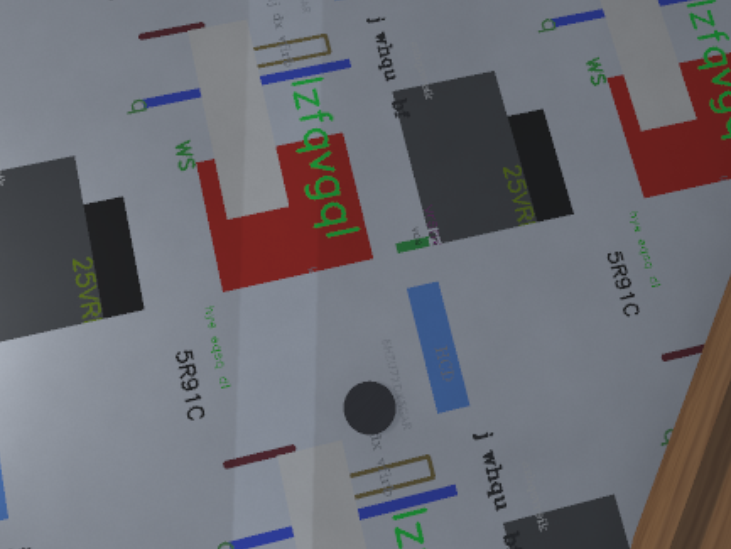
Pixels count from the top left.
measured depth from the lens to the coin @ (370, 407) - 24.0 centimeters
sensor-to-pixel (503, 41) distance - 26.7 centimeters
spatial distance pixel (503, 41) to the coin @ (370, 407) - 15.1 centimeters
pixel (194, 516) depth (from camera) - 23.2 centimeters
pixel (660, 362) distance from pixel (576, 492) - 5.7 centimeters
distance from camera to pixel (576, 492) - 24.3 centimeters
